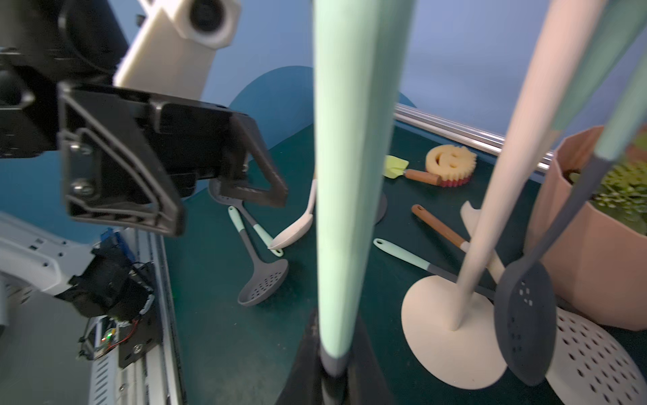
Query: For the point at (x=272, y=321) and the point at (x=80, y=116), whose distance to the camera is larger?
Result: The point at (x=272, y=321).
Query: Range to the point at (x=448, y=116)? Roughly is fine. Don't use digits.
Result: Fifty-seven centimetres.
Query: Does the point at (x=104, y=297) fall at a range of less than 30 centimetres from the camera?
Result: No.
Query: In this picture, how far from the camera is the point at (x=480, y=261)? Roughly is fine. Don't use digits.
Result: Twenty-three centimetres.
